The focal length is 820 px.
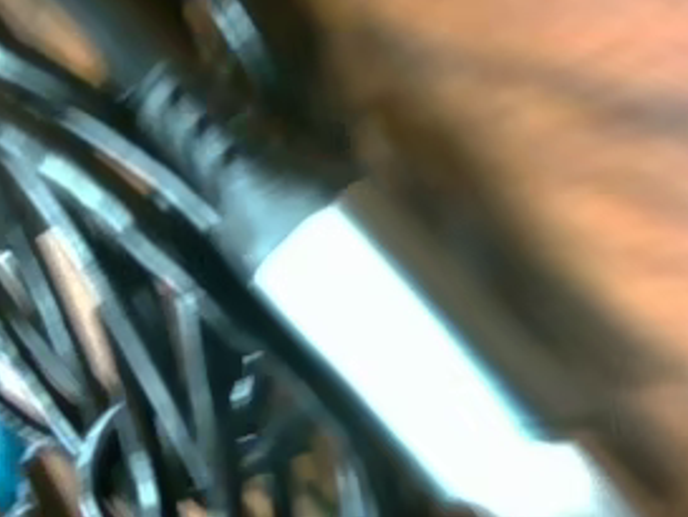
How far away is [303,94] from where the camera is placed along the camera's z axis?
7.4 centimetres

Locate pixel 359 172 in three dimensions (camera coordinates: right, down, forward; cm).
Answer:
(0.1, -0.7, 6.6)

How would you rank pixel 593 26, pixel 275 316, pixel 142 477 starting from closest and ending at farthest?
pixel 593 26
pixel 275 316
pixel 142 477

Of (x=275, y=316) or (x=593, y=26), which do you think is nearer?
(x=593, y=26)

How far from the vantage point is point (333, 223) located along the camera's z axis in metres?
0.063

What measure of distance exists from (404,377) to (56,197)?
0.047m

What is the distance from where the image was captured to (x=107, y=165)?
83 mm

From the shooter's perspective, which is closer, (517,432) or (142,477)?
(517,432)

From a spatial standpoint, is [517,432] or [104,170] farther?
[104,170]

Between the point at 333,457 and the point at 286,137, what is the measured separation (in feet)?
0.124

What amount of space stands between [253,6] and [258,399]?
0.042 m

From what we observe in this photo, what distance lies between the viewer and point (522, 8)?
0.179ft

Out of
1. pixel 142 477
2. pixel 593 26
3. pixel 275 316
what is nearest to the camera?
pixel 593 26

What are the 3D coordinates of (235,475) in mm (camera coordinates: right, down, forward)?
(-13, 26, 97)

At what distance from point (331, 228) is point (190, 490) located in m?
0.055

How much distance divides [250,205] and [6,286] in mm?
72

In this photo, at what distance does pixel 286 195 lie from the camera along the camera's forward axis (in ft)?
0.216

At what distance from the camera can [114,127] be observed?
0.080 metres

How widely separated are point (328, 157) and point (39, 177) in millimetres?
38

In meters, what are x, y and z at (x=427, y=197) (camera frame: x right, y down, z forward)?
(0.006, -0.005, 0.069)

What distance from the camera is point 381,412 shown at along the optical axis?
68 millimetres

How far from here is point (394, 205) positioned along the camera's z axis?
65 millimetres

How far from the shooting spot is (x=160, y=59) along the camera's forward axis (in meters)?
0.073
